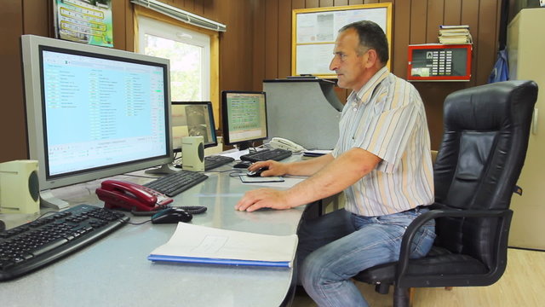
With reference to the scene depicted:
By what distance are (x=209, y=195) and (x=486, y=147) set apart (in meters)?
1.02

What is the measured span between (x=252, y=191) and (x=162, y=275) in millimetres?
560

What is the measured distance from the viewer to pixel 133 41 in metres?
2.69

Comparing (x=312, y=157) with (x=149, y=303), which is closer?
(x=149, y=303)

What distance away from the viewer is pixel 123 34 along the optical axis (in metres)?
2.60

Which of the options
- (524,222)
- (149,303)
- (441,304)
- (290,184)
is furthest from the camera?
(524,222)

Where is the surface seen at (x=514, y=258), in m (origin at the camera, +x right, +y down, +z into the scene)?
(1.72, 0.75, 3.04)

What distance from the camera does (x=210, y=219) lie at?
3.74 feet

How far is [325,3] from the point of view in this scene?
4.15m

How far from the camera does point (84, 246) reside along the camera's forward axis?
902 millimetres

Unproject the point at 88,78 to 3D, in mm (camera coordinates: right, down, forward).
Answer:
(-543, -219, 1262)

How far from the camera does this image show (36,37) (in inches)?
43.3

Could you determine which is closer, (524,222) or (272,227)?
(272,227)

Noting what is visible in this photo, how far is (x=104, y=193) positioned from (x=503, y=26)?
3.63m

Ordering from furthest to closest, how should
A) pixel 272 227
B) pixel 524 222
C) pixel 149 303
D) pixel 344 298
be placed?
pixel 524 222
pixel 344 298
pixel 272 227
pixel 149 303

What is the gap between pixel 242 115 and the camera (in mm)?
2598

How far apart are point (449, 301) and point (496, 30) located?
8.10ft

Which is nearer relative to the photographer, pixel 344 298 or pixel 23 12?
pixel 344 298

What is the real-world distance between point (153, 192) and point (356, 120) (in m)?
0.90

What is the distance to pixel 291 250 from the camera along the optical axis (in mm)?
862

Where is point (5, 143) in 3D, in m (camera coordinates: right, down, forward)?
(-1.17, -0.04, 1.88)

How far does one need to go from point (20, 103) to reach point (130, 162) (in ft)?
2.78

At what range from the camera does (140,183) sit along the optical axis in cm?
165
